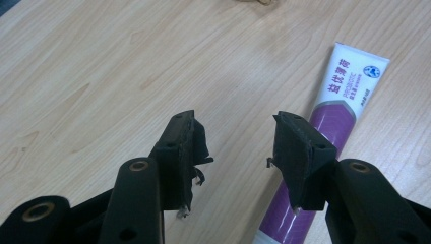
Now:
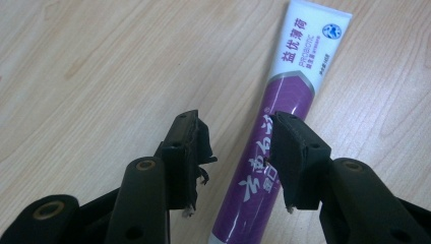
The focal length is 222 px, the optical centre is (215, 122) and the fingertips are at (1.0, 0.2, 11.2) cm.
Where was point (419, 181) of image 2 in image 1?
out of view
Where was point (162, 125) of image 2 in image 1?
[217, 136]
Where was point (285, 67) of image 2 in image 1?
[330, 96]
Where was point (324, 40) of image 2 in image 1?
[365, 78]
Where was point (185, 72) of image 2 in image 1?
[241, 94]
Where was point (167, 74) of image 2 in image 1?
[226, 94]
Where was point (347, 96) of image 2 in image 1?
[384, 127]
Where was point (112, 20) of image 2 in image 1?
[184, 48]
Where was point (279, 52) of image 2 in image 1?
[325, 84]
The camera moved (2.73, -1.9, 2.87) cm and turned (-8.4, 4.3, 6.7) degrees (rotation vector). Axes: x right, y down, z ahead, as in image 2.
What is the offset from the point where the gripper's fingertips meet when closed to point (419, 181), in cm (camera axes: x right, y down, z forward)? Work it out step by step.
Match in image 1: out of view, so can't triangulate
Estimated depth ≈ 14.1 cm
Right of the camera ≈ 13.1 cm
Down from the camera ≈ 3.8 cm
Offset = (right, down, depth) - fingertips = (13.1, 3.8, 14.1) - (1.0, 0.2, 11.2) = (12.1, 3.6, 2.9) cm
Between the fingers? no
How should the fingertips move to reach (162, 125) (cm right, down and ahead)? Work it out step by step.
Match in image 1: (217, 136)
Lens distortion: small
Corrected for the turn = (217, 136) rotated by (8.4, -4.3, -6.7) degrees = (200, 104)
Shift in x = 200 - 162 = 38 px
Pixels from centre = 200 - 215 = -15 px
Depth = (focal length * move right - pixels from centre * move ahead) / shift = (222 * 2.73 - (-15) * 2.87) / 38 = (606.06 - (-43.05)) / 38 = 649.11 / 38 = 17.1 cm
Right of the camera = (x - centre x) * depth / focal length = (162 - 215) * 17.1 / 222 = -4.1 cm
Down from the camera = (y - centre y) * depth / focal length = (125 - 122) * 17.1 / 222 = 0.2 cm
Offset = (right, down, depth) - fingertips = (-4.1, 0.2, 17.1) - (1.0, 0.2, 11.2) = (-5.1, 0.0, 5.9) cm
Between the fingers? no
